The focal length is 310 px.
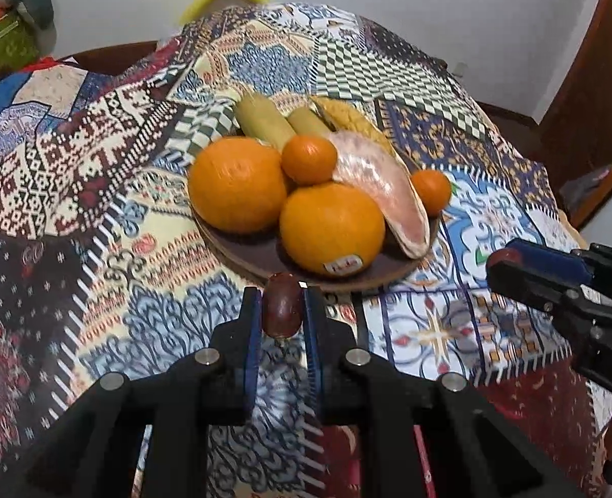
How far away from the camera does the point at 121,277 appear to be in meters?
0.16

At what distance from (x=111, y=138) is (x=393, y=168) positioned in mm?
231

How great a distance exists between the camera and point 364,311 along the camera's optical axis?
197 mm

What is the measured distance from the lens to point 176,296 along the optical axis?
171 millimetres

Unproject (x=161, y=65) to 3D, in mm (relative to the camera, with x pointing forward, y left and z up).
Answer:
(407, 234, 294)

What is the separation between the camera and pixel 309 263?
170 millimetres

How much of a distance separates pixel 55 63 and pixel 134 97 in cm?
69.0

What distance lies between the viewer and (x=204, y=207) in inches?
6.92

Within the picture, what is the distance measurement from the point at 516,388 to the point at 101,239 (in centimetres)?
29.5

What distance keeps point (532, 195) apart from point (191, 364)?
0.41 metres

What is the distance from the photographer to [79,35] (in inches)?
35.60

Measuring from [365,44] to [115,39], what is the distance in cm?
124.7

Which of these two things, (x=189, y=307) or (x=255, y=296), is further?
(x=189, y=307)

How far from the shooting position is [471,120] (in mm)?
384

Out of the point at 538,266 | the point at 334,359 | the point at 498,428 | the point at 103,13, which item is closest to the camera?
the point at 498,428

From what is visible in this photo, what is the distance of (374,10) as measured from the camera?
43.76 inches

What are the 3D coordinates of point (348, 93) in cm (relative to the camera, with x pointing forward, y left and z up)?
(35.4, -5.6, 19.1)

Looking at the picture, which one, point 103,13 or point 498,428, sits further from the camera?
point 103,13

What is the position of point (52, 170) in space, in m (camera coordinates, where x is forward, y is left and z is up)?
(0.206, 0.226, 0.064)

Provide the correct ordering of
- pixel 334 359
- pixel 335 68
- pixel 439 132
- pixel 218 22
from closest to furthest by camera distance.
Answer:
pixel 334 359 < pixel 439 132 < pixel 335 68 < pixel 218 22

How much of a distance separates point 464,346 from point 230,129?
26.6cm

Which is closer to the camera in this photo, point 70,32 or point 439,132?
point 439,132

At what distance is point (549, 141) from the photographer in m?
1.63
